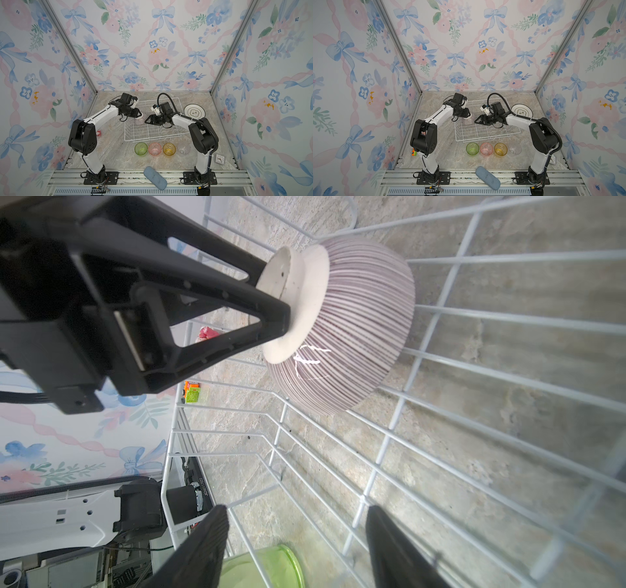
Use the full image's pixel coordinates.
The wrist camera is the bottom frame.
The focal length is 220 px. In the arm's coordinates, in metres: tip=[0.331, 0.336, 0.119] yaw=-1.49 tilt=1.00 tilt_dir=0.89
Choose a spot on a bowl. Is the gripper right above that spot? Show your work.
Bowl: at (365, 325)
Going straight down, the gripper lands at: (398, 478)
Gap right in the image ~ 0.025 m (measured in the arm's xy plane; from this camera angle, the point appears left of the landing spot)
Gap up in the image ~ 0.080 m
Image right, in the arm's axes = (cos(yaw), sin(yaw)) = (cos(-1.49), sin(-1.49)) = (0.081, -0.997)
Image up, in the arm's axes = (-sin(yaw), cos(yaw)) = (0.997, 0.081)
Move = gap right * image right + gap up * image up = 0.025 * (0.081, -0.997) + 0.080 * (0.997, 0.081) = (0.082, -0.018) m
Target = tip + move = (0.331, 0.336) + (0.082, -0.018) = (0.413, 0.318) m
Distance to move = sqrt(0.082**2 + (-0.018)**2) = 0.084 m
Lined up (within 0.02 m)? 0.084 >= 0.02, so no
